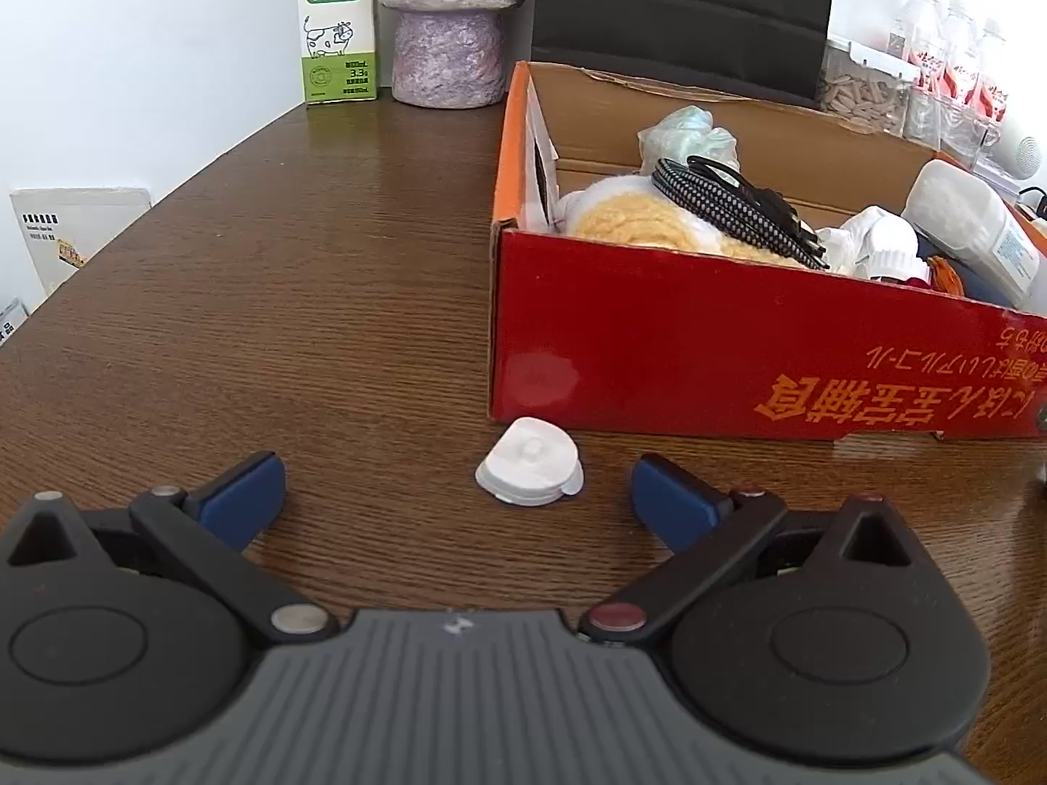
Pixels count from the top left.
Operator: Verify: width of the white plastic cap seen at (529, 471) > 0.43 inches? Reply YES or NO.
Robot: YES
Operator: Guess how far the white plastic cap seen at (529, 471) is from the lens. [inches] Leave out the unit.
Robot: 5.9
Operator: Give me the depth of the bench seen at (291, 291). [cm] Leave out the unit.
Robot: 23.8
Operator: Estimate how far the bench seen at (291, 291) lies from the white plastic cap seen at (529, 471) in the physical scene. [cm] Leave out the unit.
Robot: 14.2
